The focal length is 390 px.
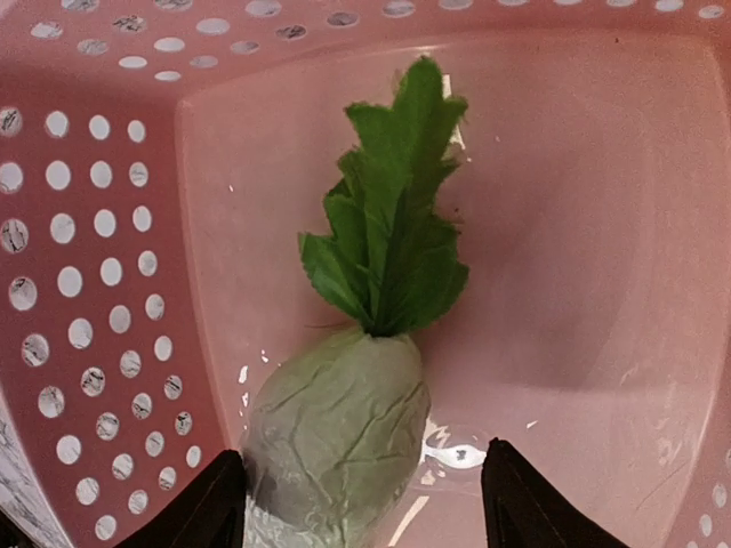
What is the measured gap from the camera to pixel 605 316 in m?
0.102

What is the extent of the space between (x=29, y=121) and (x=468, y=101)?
0.398 ft

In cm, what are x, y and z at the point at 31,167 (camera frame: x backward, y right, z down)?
(-7.6, -8.4, -2.7)

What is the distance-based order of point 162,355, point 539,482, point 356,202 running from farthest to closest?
point 162,355 > point 356,202 > point 539,482

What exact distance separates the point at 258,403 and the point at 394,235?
5.2 centimetres

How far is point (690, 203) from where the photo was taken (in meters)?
0.087

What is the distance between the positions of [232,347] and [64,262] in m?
0.070

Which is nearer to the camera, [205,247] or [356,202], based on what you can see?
[356,202]

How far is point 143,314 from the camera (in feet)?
0.379

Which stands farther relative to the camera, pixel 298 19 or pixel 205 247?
pixel 205 247

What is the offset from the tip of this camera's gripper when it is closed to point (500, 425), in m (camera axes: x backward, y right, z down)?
(-0.023, 0.046, -0.001)

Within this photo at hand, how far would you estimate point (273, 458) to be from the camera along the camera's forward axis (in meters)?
0.083

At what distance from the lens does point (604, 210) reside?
0.097 meters

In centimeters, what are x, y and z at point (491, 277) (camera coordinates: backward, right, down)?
(-11.0, 3.9, 0.2)

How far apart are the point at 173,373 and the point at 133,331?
2.4 centimetres

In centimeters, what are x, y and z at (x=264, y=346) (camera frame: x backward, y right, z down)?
(-13.6, -3.3, 2.7)

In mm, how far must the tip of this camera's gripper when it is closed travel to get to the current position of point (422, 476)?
47

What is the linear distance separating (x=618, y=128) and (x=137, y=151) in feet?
0.487

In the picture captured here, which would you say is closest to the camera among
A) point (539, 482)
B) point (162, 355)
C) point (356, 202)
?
point (539, 482)

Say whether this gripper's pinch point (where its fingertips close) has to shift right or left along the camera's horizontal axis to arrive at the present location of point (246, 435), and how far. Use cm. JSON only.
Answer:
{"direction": "left", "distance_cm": 2.9}

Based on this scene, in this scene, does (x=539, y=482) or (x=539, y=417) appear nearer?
(x=539, y=482)

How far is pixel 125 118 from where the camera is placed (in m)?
0.105

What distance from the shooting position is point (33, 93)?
2.80 inches

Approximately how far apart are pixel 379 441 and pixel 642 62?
12.8 centimetres

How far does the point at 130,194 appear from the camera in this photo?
0.111 metres

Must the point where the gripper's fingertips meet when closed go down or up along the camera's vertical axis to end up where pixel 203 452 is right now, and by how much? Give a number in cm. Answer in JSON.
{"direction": "down", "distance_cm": 1.9}

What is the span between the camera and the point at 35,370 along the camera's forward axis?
3.01 inches
